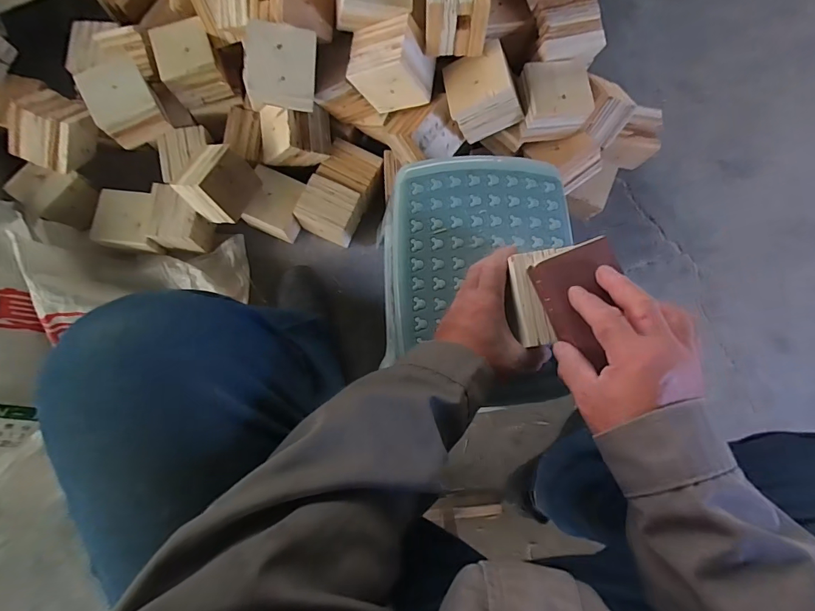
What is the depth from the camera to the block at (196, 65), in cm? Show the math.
Edges: (165, 24), (205, 108)
Real size across the line of sight: about 16.1 cm
Size in pixels = sqrt((205 - 165)^2 + (108 - 24)^2) = 93 px
Focal length: about 430 px
Depth = focal length * real size / size in pixels = 430 * 16.1 / 93 = 74.4 cm
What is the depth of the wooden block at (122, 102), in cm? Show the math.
Edges: (100, 63), (142, 145)
Real size across the line of sight: about 15.5 cm
Size in pixels = sqrt((142 - 100)^2 + (145 - 63)^2) = 92 px
Depth = focal length * real size / size in pixels = 430 * 15.5 / 92 = 72.4 cm
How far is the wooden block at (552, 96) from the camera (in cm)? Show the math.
Edges: (554, 61), (554, 139)
Real size across the line of sight: about 12.1 cm
Size in pixels = 139 - 61 = 78 px
Depth = focal length * real size / size in pixels = 430 * 12.1 / 78 = 66.7 cm
